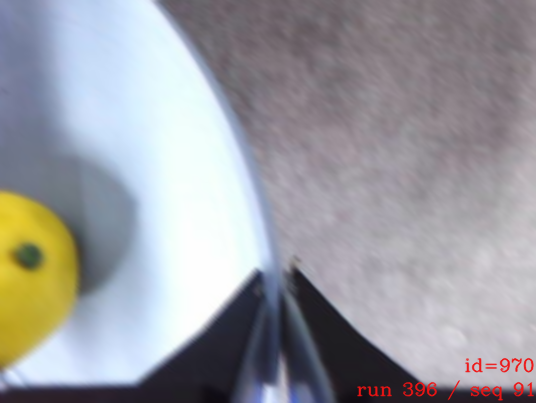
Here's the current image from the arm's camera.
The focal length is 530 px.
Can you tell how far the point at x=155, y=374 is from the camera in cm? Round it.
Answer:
8 centimetres
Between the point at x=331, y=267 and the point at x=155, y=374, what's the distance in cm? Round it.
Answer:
16 centimetres
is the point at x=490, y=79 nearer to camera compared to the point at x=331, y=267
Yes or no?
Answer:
yes
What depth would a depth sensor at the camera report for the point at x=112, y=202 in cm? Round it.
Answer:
18 centimetres
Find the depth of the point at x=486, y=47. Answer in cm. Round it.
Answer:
19 centimetres
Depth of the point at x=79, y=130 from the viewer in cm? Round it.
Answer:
18 centimetres
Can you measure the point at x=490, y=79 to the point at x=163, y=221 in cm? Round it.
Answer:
13 centimetres
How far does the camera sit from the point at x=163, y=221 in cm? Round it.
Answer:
17 centimetres
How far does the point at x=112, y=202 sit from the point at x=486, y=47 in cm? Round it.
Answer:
14 centimetres
